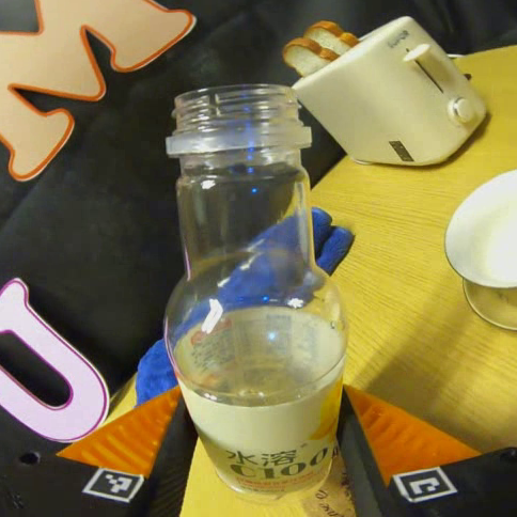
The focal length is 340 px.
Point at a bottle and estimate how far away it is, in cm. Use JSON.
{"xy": [252, 311], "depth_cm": 8.7}
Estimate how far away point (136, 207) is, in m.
0.454
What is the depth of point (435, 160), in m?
0.301
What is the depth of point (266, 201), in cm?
8.3
